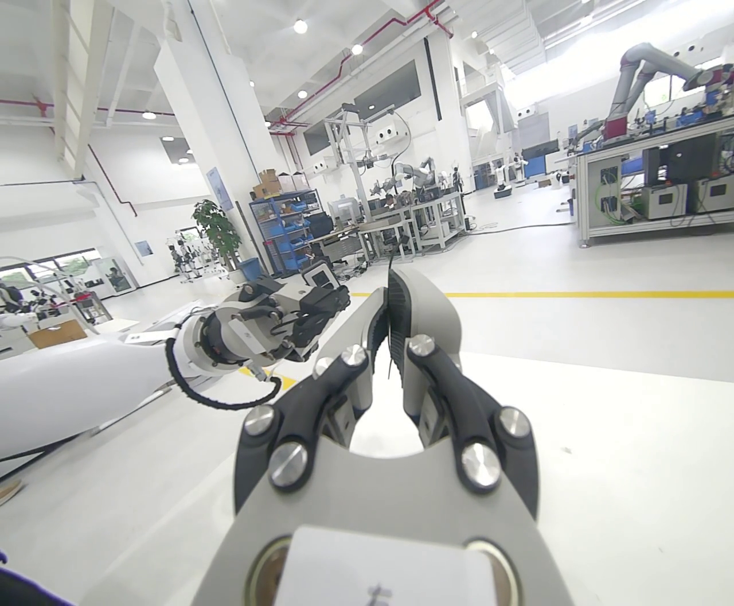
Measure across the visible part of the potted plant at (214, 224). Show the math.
Physical span ≈ 104.9 cm
Edges: (199, 202), (236, 256)
Span in the image = sqrt((236 - 199)^2 + (256 - 202)^2) = 65 px
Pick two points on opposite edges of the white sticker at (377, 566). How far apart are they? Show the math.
Physical span ≈ 3.5 cm
Edges: (285, 566), (490, 566)
Span in the image = 490 - 285 = 205 px
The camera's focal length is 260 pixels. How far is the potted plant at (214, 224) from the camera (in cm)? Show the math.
Depth = focal length * physical span / span in the image = 260 * 104.9 / 65 = 419.6 cm
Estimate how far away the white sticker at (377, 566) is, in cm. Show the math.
Depth = focal length * physical span / span in the image = 260 * 3.5 / 205 = 4.4 cm
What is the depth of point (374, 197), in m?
4.239
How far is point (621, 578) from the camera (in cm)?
22.4
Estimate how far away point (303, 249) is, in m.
4.473
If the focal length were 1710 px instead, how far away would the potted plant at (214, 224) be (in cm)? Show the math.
Depth = focal length * physical span / span in the image = 1710 * 104.9 / 65 = 2759.7 cm
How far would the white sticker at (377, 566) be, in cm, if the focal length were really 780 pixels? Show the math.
Depth = focal length * physical span / span in the image = 780 * 3.5 / 205 = 13.3 cm
